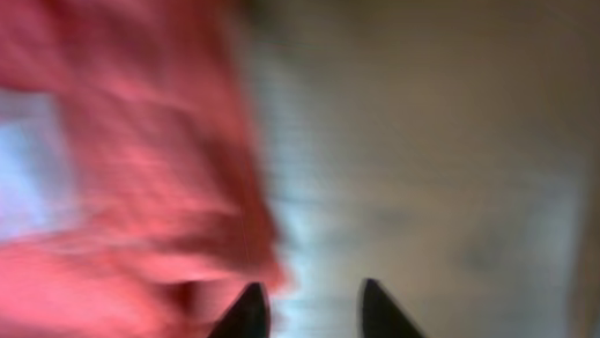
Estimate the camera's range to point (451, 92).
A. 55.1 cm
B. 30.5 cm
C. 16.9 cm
C

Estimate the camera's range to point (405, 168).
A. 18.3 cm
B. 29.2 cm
A

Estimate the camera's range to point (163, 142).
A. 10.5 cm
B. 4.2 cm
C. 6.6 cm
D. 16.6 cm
D

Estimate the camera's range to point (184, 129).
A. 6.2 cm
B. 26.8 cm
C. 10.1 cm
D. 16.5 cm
D

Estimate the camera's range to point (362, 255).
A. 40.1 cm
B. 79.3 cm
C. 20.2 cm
C

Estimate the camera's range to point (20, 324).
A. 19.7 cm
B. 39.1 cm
A

